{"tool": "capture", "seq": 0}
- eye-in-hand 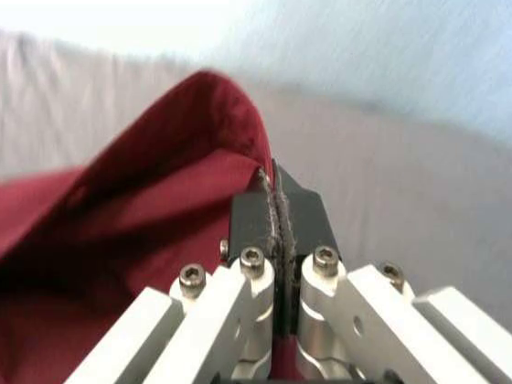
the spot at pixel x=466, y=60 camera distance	28.6 cm
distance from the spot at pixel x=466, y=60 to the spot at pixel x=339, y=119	12.5 cm
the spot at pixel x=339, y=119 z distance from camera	36.1 cm
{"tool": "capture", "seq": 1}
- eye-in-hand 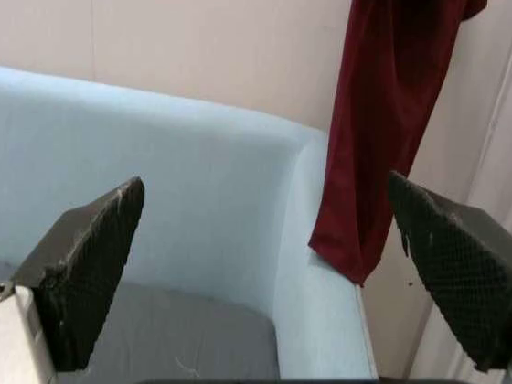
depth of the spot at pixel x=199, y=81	79.4 cm
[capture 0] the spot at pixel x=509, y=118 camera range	29.5 cm
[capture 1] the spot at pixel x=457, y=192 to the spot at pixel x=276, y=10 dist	59.0 cm
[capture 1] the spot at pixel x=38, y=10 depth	71.0 cm
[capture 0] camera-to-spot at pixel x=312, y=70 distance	35.0 cm
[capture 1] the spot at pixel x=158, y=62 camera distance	77.9 cm
